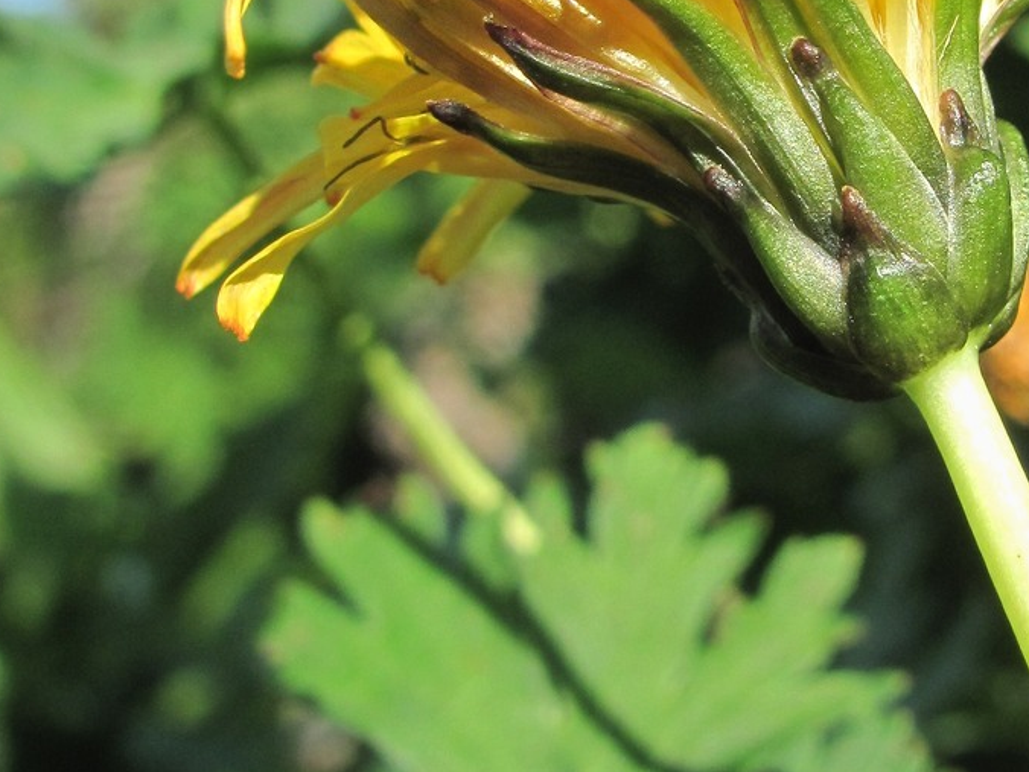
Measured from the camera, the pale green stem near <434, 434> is 13.7 cm away.
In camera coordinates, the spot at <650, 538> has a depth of 13.1 cm.
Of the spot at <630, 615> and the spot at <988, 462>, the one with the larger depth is the spot at <630, 615>.
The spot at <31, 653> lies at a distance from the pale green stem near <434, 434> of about 9.9 cm.
